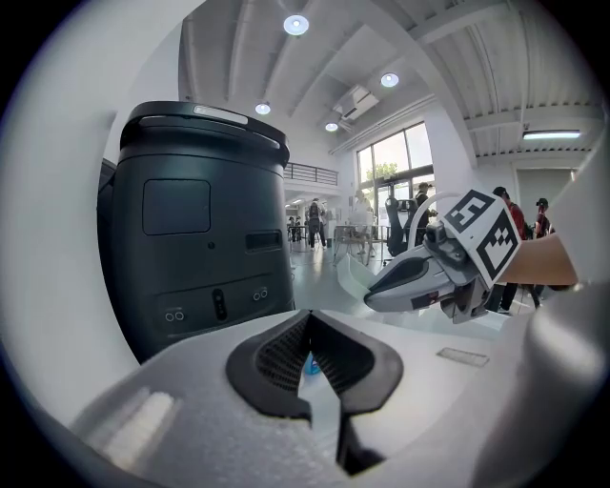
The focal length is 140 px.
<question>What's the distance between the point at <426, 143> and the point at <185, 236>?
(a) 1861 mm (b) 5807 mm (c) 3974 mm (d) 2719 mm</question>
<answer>b</answer>
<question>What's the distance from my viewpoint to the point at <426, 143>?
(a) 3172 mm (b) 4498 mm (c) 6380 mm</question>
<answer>a</answer>
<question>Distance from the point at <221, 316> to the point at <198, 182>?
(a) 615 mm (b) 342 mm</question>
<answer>b</answer>
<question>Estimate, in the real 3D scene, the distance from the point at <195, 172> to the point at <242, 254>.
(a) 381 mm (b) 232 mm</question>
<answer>b</answer>
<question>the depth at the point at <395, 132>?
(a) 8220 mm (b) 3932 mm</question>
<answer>b</answer>
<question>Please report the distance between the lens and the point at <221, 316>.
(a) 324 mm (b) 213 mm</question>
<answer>a</answer>
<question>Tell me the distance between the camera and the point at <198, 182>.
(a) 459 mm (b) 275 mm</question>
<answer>b</answer>
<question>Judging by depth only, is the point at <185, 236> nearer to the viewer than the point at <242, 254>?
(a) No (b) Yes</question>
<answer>b</answer>
